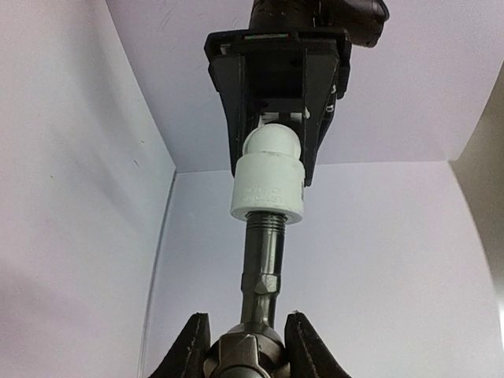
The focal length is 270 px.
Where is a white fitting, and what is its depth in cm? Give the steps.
Pixel: (270, 169)
Opposite edges: (236, 170), (304, 175)
Span in the image = sqrt((304 - 236)^2 + (175 - 170)^2) = 68 px
Physical span ≈ 3.5 cm
Depth = focal length * physical span / span in the image = 270 * 3.5 / 68 = 13.9 cm
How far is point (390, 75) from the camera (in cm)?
56.1
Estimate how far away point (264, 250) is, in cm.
12.0
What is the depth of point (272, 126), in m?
0.144
